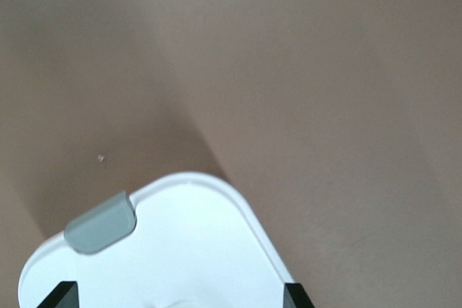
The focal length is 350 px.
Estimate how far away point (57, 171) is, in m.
0.457
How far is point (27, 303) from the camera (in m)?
0.315
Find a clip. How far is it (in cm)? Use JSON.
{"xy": [100, 223], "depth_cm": 29.4}
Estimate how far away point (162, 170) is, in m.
0.449
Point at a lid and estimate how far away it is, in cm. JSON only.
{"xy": [183, 238], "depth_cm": 29.8}
